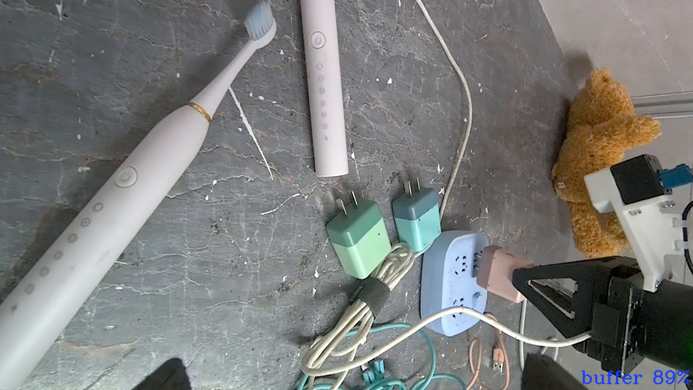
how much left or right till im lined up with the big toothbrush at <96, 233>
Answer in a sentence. The left-right offset of the big toothbrush at <96, 233> with respect to the end effector is 11.7 cm to the left.
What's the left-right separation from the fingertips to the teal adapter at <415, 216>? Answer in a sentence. The side-to-side move that centers the gripper on the teal adapter at <415, 216> is 5.1 cm to the right.
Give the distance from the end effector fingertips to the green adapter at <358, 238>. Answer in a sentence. The green adapter at <358, 238> sits 16.3 cm from the gripper's fingertips.
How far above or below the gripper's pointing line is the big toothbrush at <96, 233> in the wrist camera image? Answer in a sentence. According to the wrist camera, the big toothbrush at <96, 233> sits relative to the claw's center line at 0.2 cm up.
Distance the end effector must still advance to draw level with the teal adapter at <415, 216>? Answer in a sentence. Along the tool axis, the teal adapter at <415, 216> sits beyond the tool tip by 20.0 cm.
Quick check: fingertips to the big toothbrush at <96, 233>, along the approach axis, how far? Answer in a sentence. The forward offset of the big toothbrush at <96, 233> from the gripper's fingertips along the gripper's pointing direction is 6.5 cm.
